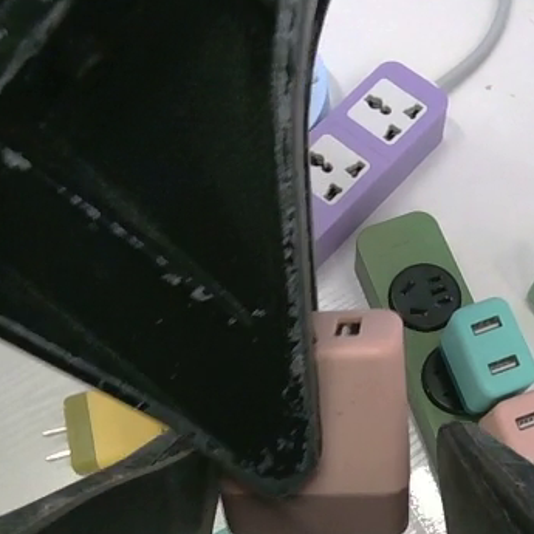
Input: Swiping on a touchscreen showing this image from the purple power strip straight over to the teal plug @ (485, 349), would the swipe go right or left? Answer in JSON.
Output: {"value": "right"}
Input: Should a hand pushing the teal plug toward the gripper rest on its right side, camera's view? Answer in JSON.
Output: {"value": "yes"}
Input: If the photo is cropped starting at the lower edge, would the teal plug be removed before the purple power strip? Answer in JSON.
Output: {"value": "yes"}
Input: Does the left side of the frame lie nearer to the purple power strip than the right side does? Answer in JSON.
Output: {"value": "no"}
